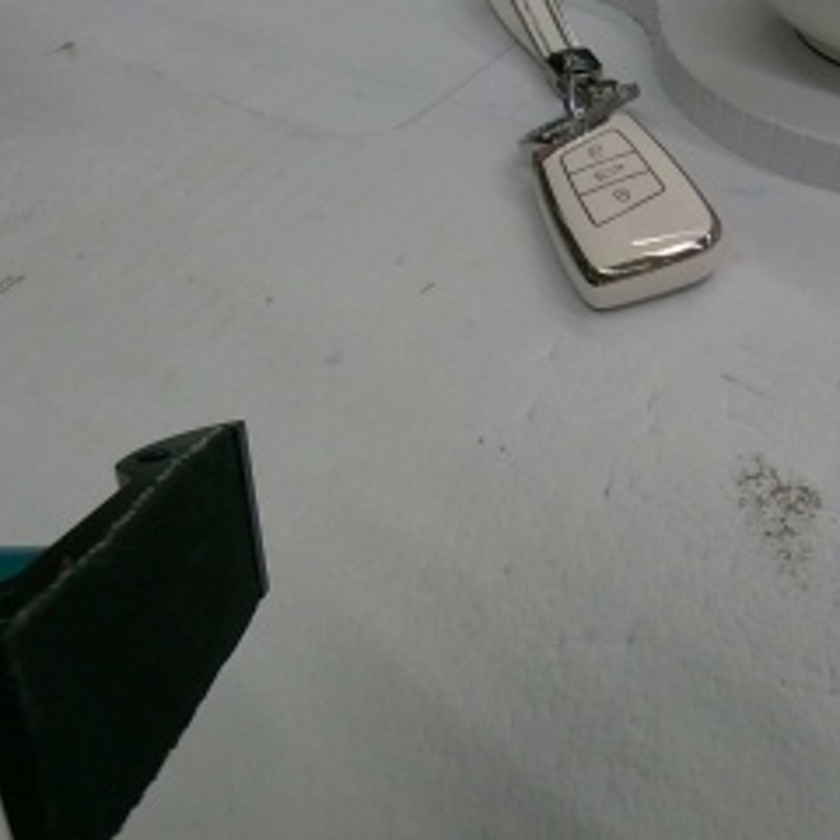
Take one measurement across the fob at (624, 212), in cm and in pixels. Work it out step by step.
Real size ≈ 3.9 cm
Opposite edges: (554, 244), (688, 183)
Apparent size = √((688 - 554)² + (244 - 183)²) = 147 px
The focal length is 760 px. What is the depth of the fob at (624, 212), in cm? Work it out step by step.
Distance from the camera = focal length × real size / apparent size = 760 × 3.9 / 147 = 20.2 cm
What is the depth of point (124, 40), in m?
0.308
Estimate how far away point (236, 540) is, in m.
0.090
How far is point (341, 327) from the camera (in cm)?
20.2
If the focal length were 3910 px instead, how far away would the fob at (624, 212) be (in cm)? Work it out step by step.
Distance from the camera = focal length × real size / apparent size = 3910 × 3.9 / 147 = 103.7 cm
